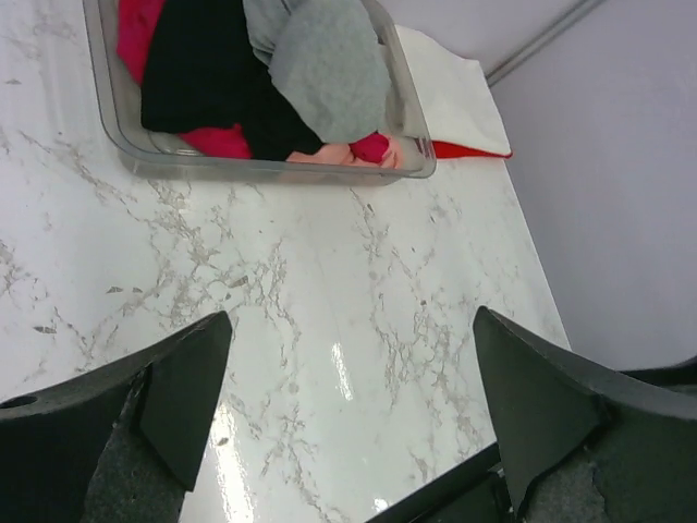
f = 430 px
(1) Does the camera see the point at (584,293) from a shorter distance than the point at (411,440)? Reply YES or NO.
Solution: NO
(2) Tell me how far into the scene the point at (429,256) sits, measured from the camera. Reply in plain English.
Solution: From the viewpoint of this photo, the point at (429,256) is 67.4 centimetres away.
(3) Which one is more distant from the lens: the point at (597,406) or the point at (567,118)? Reply in plain English.
Solution: When the point at (597,406) and the point at (567,118) are compared by camera distance, the farther is the point at (567,118).
(4) What's the range from the camera to the point at (41,136)? Reply in plain English.
Solution: The camera is separated from the point at (41,136) by 41.2 centimetres.
(5) Range to the point at (283,63)? Reply in plain English.
Solution: From the viewpoint of this photo, the point at (283,63) is 42.7 centimetres away.
(6) How far are the point at (597,406) and the point at (41,136) from each other? Reply in plain English.
Solution: The vector from the point at (597,406) to the point at (41,136) has a length of 50.7 centimetres.
